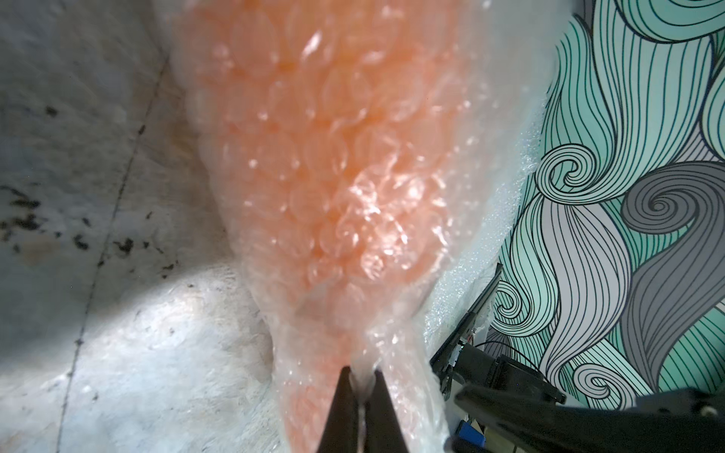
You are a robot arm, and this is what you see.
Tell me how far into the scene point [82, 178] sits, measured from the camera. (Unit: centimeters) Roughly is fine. 8 centimeters
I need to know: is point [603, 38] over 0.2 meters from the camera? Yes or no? yes
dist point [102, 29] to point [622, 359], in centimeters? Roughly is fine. 87 centimeters
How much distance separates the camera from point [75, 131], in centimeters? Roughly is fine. 7 centimeters
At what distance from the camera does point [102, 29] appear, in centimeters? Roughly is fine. 7 centimeters
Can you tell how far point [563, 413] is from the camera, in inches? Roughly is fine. 4 inches
